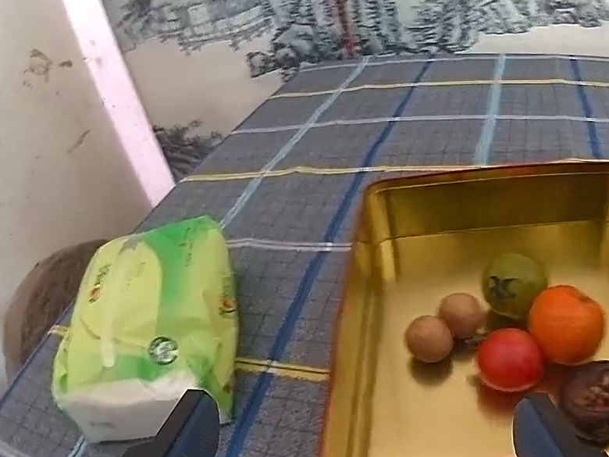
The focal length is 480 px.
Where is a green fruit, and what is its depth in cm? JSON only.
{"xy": [516, 277], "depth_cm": 24.3}
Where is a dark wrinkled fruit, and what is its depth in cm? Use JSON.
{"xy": [598, 394], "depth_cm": 19.0}
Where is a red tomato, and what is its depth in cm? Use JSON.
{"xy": [507, 358], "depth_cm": 21.5}
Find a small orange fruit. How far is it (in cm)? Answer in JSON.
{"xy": [564, 319], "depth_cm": 21.3}
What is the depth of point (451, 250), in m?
0.316
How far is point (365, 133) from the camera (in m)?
0.486
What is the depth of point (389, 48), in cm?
76.7
